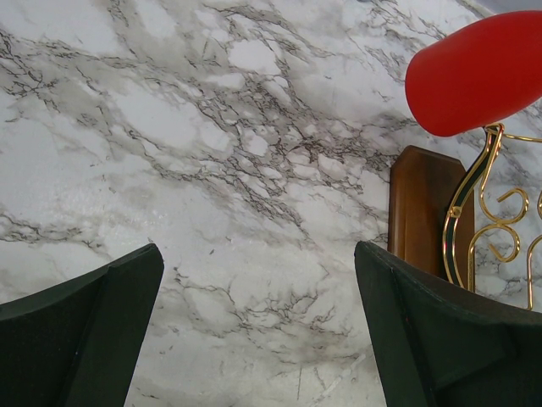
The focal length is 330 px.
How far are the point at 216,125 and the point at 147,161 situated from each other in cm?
7.5

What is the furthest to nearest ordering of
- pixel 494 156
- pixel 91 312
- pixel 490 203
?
pixel 490 203 → pixel 494 156 → pixel 91 312

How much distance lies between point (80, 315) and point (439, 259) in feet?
1.320

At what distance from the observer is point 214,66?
13.16 inches

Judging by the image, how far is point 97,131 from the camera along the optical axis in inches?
11.20

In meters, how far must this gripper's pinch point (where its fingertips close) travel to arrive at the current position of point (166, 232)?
0.171

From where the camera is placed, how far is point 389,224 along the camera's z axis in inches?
15.49

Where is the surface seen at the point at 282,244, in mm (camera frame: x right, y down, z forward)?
(8, 37, 338)

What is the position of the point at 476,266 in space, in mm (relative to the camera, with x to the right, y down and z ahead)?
(272, 79, 443)

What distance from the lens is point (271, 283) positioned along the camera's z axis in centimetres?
32.7

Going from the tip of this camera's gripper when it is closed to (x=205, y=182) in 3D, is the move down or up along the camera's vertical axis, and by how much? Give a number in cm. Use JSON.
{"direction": "up", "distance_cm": 4.2}

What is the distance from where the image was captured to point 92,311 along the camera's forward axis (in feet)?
0.299

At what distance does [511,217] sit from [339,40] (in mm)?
357

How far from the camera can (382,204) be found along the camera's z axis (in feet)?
1.294

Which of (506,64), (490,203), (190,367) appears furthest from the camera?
(490,203)

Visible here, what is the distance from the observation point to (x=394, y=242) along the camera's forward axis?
1.261ft

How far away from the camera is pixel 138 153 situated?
0.968 ft

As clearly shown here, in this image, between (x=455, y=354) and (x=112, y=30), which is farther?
(x=112, y=30)

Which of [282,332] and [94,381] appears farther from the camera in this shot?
[282,332]

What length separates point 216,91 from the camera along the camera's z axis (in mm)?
331

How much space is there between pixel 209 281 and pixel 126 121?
6.35 inches

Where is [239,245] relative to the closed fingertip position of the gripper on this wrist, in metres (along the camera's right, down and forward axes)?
(-0.026, 0.017, 0.171)

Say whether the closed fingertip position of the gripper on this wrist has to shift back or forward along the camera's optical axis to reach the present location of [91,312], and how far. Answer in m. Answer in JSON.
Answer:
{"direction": "back", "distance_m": 0.058}

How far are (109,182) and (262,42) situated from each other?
21.8 cm

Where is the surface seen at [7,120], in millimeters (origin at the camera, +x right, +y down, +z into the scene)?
(-211, -69, 260)

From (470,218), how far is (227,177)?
32.5 centimetres

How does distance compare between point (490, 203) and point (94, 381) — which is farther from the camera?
point (490, 203)
